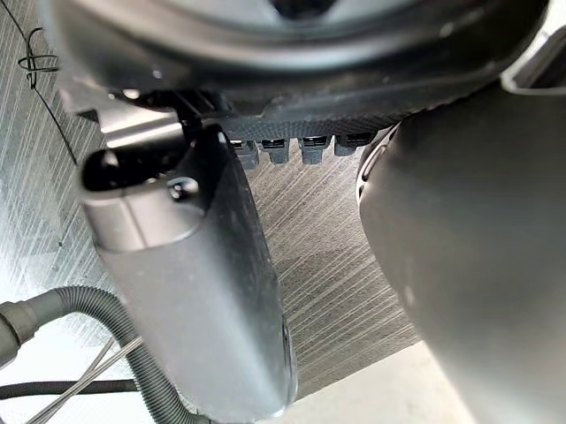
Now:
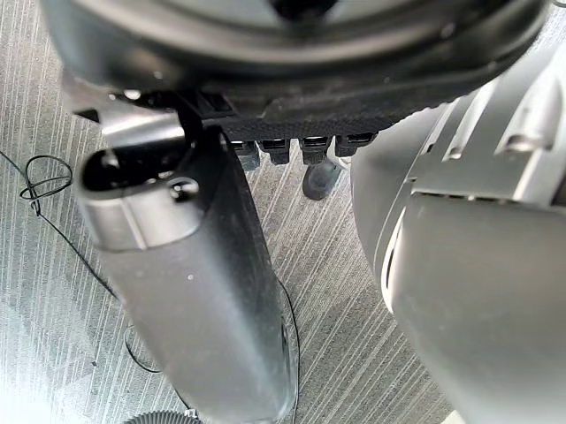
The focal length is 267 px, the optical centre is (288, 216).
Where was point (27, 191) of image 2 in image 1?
[26, 60]
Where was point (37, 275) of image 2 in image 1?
[22, 146]
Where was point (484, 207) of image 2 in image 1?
moved
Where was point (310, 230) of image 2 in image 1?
[284, 187]
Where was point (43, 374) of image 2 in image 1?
[11, 239]
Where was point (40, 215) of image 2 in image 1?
[34, 89]
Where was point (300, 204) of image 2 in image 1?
hidden
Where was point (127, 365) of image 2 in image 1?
[90, 253]
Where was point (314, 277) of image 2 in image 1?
[274, 231]
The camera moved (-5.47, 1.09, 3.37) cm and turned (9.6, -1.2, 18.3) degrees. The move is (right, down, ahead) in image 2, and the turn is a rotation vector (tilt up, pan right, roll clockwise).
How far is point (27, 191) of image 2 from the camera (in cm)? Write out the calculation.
Same point in image 1: (26, 60)
Lens distortion: too large to triangulate
Estimated depth ≈ 76.7 cm
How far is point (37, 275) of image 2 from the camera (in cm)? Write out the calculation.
Same point in image 1: (22, 146)
Lens distortion: small
With the camera's turn undone = (22, 146) rotated by (-9.6, 1.2, -18.3) degrees = (32, 276)
Parallax in x = 32 − 37 = -5 px, too small to triangulate
Estimated depth ≈ 84.0 cm
